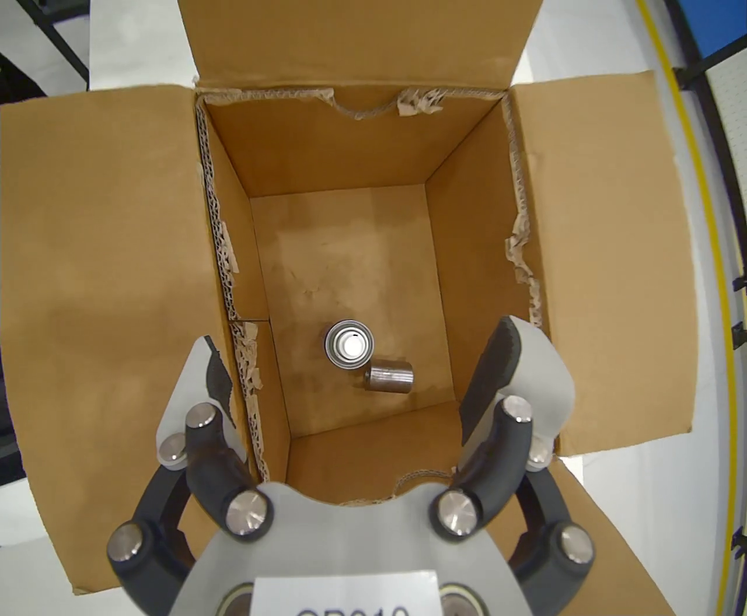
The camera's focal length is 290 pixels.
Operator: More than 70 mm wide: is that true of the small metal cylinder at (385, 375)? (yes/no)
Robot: No
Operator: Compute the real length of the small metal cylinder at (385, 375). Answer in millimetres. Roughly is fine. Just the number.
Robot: 56
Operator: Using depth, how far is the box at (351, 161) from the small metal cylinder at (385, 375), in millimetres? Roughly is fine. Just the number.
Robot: 237
